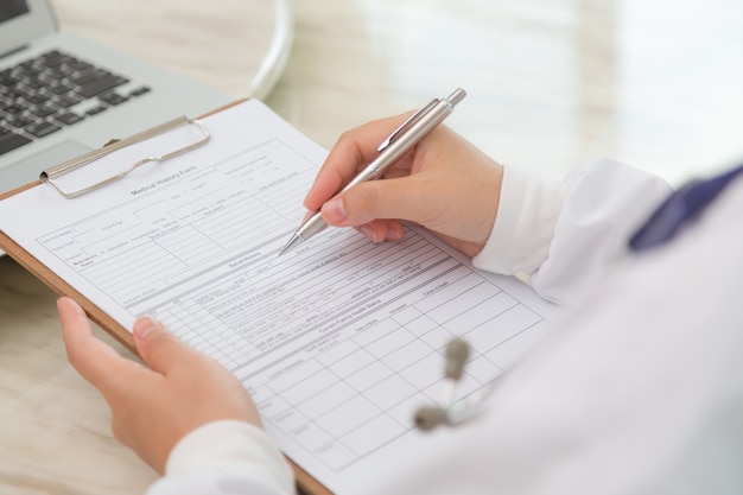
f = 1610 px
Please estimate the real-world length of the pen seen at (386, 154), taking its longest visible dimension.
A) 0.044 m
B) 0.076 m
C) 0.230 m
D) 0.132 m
D
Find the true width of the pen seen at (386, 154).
0.011 m
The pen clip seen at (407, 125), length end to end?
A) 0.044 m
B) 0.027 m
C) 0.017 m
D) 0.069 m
A
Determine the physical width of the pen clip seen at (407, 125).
0.003 m
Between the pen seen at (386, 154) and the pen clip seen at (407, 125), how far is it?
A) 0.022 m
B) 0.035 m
A
